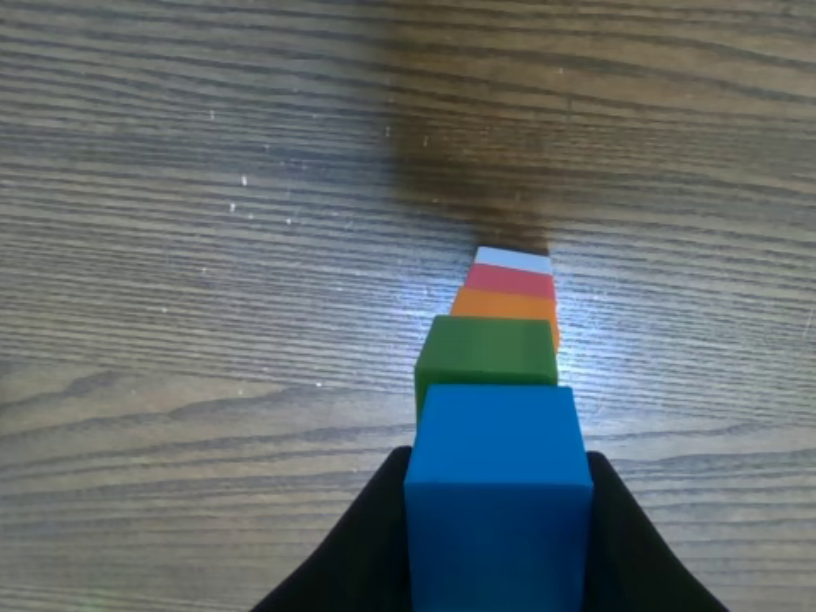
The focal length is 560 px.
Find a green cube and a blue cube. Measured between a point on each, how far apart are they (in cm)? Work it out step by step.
Green cube: pixel (480, 351), depth: about 10.9 cm
Blue cube: pixel (498, 476), depth: about 7.7 cm
Gap in the image plane: about 1.6 cm
Depth gap = 10.9 - 7.7 = 3.2 cm
Distance = sqrt(gap in the image plane^2 + depth gap^2) = sqrt(1.6^2 + 3.2^2) = 3.6 cm
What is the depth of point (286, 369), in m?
0.219
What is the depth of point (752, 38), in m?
0.172
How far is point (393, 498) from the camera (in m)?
0.077
